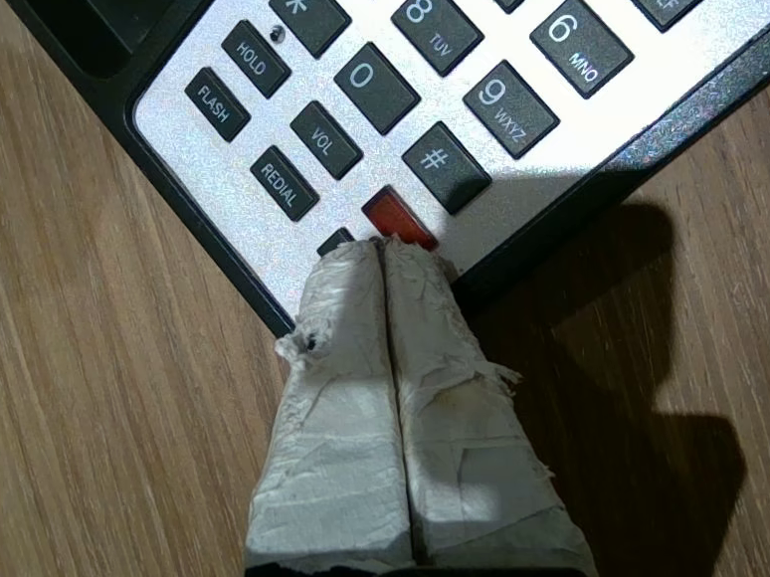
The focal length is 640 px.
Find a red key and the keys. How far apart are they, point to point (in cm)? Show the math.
Red key: pixel (398, 219), depth ≈ 12.7 cm
Keys: pixel (436, 25), depth ≈ 11.7 cm
Gap across the image ≈ 3.5 cm
Depth gap = 12.7 - 11.7 = 1.0 cm
Distance = √(gap across the image² + depth gap²) = √(3.5² + 1.0²) = 3.6 cm
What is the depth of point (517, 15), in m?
0.113
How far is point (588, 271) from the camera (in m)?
0.149
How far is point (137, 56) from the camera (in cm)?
14.3
